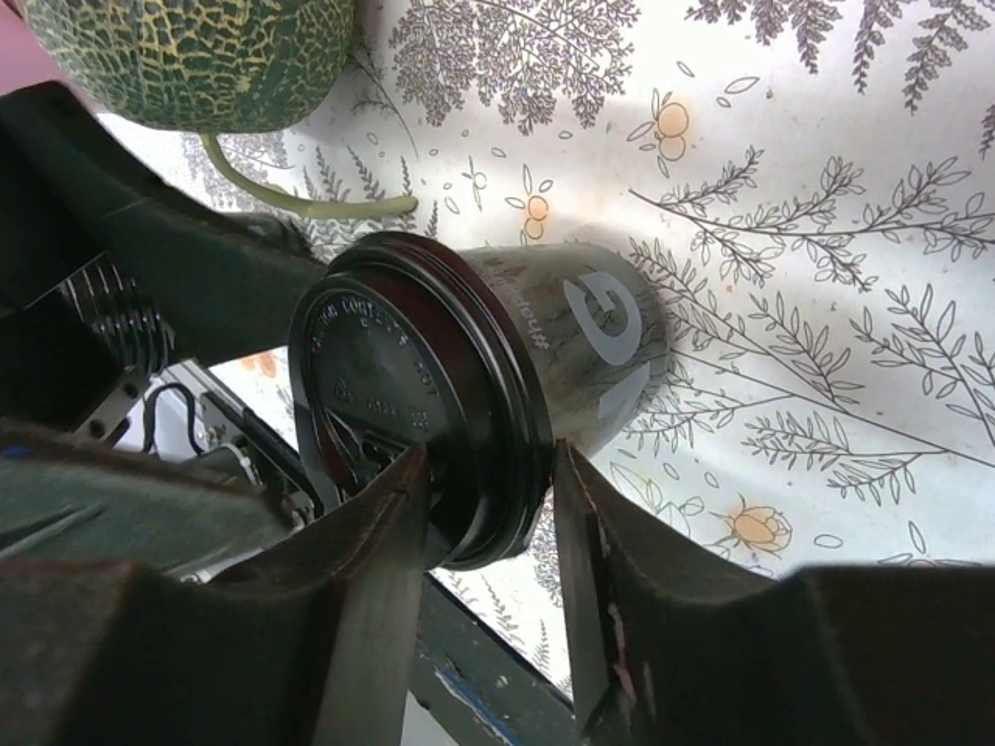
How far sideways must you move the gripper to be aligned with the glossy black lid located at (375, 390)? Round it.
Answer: 0.03 m to the left or so.
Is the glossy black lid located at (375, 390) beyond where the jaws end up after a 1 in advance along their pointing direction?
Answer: nope
